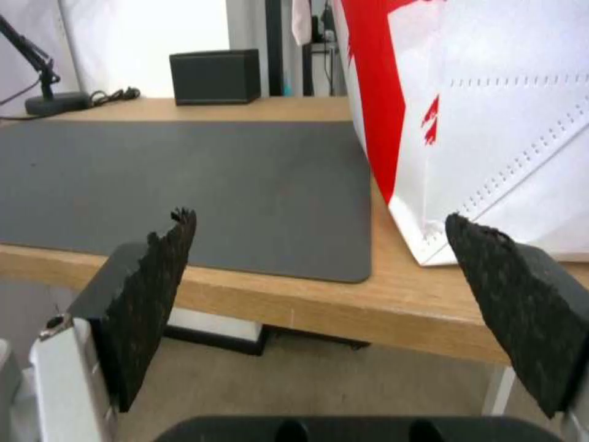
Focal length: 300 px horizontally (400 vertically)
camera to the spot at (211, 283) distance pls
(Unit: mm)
201 mm

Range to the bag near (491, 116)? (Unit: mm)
177 mm

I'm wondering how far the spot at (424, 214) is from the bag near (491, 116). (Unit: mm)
57 mm

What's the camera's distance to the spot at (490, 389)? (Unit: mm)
937 mm

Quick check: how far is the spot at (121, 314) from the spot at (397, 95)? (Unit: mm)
179 mm

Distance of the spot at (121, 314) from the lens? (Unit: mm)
79 mm

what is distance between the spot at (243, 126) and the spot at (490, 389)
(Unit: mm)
964 mm

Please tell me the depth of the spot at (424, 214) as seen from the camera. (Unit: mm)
200 mm

